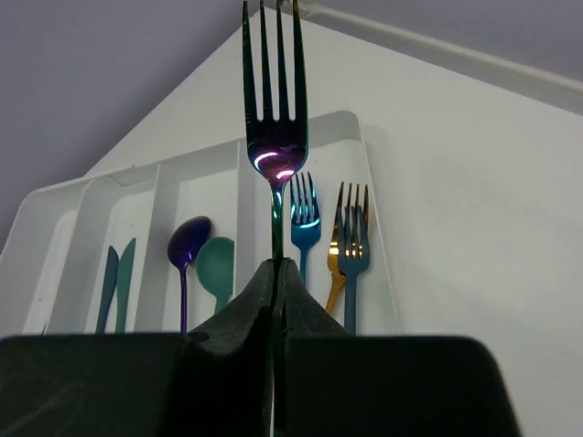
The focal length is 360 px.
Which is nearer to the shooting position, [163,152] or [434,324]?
[434,324]

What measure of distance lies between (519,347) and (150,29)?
44.8 centimetres

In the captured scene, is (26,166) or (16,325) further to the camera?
(26,166)

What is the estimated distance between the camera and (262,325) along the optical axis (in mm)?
82

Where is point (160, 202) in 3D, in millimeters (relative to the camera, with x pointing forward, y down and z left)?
(318, -14, 115)

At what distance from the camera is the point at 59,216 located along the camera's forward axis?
15.12 inches

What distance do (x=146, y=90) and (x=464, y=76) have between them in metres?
0.346

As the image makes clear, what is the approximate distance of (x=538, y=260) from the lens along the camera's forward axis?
0.221 metres

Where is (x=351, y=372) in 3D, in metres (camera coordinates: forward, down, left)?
(0.031, 0.013, -0.005)

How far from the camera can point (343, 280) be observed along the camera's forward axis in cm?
25.1

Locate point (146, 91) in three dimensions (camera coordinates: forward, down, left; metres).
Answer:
(0.433, -0.152, 0.173)

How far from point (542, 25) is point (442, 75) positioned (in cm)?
7.7

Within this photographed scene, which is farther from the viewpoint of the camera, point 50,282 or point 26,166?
point 26,166

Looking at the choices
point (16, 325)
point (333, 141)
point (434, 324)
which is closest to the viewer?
point (434, 324)

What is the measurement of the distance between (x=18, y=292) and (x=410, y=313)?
0.349m

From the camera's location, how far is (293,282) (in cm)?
11.3

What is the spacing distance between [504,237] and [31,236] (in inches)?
16.47

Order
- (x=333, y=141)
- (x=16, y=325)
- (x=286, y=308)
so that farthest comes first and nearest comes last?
(x=16, y=325) > (x=333, y=141) > (x=286, y=308)

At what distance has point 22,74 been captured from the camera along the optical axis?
1.143ft

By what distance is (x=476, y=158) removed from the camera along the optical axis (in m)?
0.269

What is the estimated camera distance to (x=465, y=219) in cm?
24.9

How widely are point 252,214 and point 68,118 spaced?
25.6 centimetres

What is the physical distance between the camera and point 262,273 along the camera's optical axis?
12.5cm
